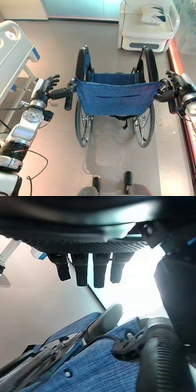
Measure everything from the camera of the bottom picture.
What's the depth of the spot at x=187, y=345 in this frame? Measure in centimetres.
About 7.8 cm.
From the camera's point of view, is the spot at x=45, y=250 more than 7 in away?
No.
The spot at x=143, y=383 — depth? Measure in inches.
About 2.5 in.
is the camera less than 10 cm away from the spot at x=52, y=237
Yes.
